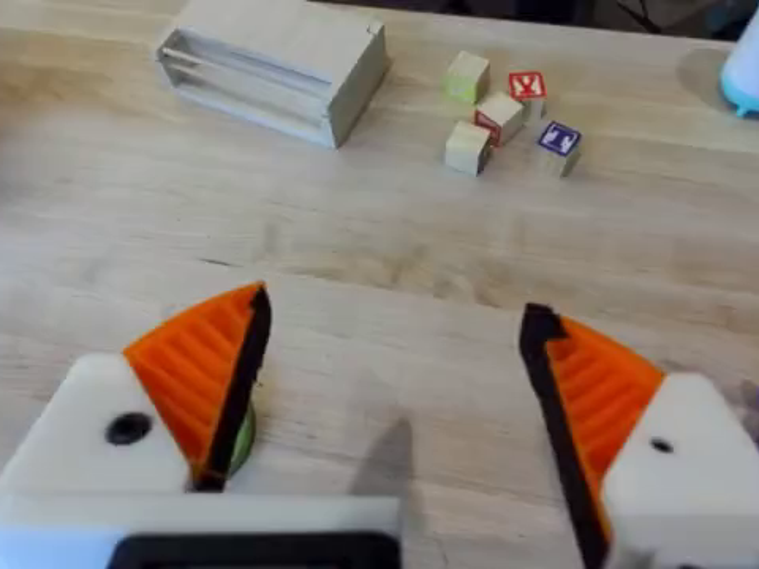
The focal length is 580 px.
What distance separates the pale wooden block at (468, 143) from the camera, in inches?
19
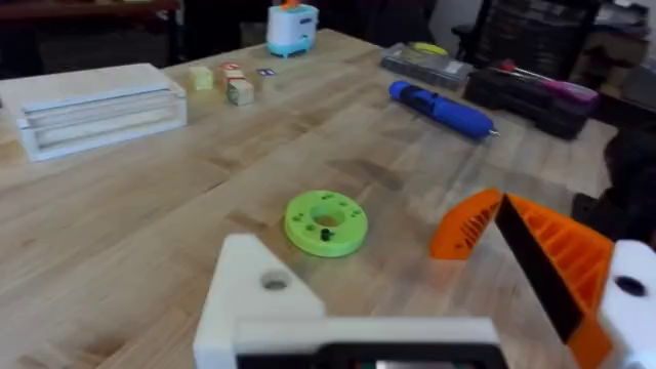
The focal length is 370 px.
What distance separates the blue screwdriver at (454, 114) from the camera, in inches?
25
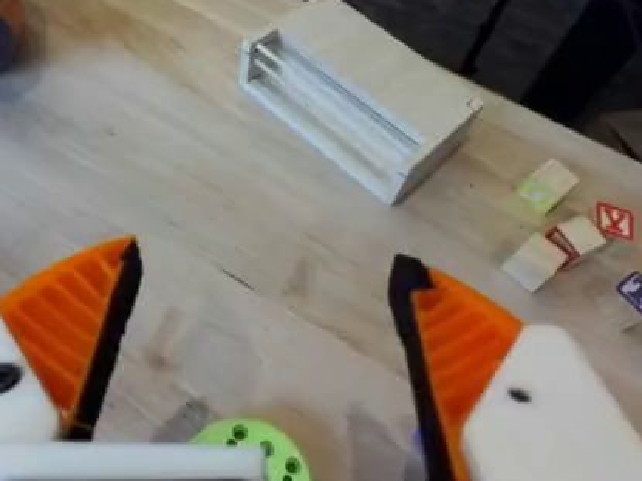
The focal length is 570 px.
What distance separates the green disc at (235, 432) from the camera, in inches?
14
